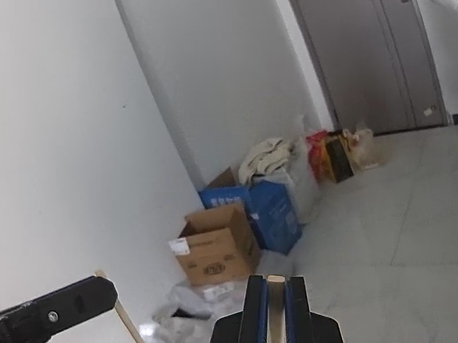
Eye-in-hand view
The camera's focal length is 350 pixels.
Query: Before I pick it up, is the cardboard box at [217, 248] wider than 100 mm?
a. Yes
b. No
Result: a
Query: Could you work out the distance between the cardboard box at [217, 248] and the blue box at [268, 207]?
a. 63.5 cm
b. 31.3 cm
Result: b
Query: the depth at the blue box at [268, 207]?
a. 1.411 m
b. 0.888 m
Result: a
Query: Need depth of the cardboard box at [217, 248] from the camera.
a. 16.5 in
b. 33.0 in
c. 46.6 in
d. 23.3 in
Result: c
